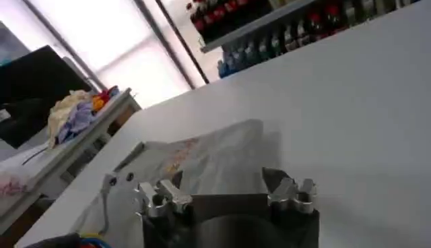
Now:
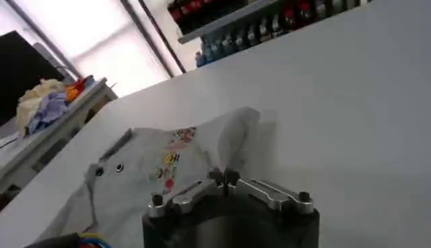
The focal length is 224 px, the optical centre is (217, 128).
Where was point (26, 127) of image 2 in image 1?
[56, 136]
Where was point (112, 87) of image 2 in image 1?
[134, 97]
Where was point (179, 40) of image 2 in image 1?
[202, 49]
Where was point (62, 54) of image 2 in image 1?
[86, 65]
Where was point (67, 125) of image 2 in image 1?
[93, 135]
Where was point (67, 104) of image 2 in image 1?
[93, 114]
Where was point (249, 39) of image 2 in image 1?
[273, 46]
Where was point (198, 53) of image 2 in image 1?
[220, 62]
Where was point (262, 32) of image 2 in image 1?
[287, 38]
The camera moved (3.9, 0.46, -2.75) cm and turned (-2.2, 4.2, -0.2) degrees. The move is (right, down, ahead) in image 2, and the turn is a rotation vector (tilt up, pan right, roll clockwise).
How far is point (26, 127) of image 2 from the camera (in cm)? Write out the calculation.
Match in image 1: (56, 136)
Lens distortion: small
Corrected for the turn = (56, 136) rotated by (2.2, -4.2, 0.2) degrees = (30, 127)
Disparity in x = 30 − 26 = 4 px, too small to triangulate
Depth ≈ 101.5 cm
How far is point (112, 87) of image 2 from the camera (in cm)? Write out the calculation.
Match in image 1: (134, 97)
Lens distortion: small
Corrected for the turn = (134, 97) rotated by (2.2, -4.2, 0.2) degrees = (114, 87)
Disparity in x = 114 − 112 = 2 px, too small to triangulate
Depth ≈ 266.5 cm
